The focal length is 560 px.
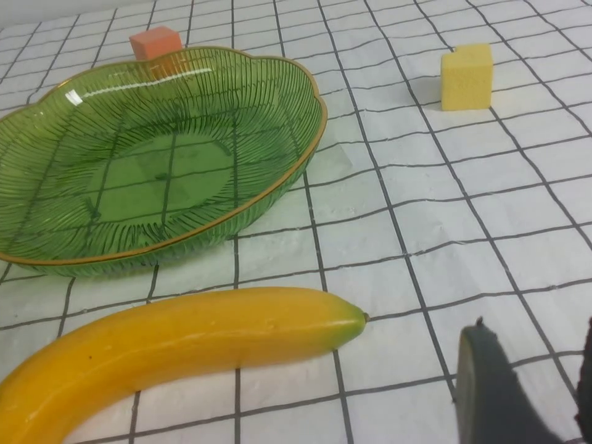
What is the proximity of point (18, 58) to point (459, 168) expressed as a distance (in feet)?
1.670

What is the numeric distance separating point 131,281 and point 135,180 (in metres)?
0.102

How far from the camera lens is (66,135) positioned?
448 millimetres

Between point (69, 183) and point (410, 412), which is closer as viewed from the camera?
point (410, 412)

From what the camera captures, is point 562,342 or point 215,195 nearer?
point 562,342

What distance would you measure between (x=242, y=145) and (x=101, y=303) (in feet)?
0.523

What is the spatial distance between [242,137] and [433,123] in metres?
0.143

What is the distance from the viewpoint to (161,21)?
0.649m

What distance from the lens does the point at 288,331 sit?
0.832 feet

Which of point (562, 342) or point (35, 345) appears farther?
point (35, 345)

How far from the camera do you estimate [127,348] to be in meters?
0.249

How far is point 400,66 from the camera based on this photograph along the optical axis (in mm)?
482

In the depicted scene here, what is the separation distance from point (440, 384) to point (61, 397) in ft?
0.535

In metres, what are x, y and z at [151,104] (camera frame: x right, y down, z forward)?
(-0.117, -0.096, 0.465)

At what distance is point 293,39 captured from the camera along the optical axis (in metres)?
0.557

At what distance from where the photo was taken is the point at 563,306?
268mm

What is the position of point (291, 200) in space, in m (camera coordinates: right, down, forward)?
(-0.003, -0.014, 0.366)

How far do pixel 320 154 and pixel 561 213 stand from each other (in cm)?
16.4

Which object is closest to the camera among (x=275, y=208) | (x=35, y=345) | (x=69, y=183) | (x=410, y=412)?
(x=410, y=412)

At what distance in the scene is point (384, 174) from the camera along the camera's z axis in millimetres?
371

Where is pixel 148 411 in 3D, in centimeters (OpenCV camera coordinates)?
(-6.8, 8.8, 26.3)

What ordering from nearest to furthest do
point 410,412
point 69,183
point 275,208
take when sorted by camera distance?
point 410,412 → point 275,208 → point 69,183

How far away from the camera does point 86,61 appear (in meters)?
0.594
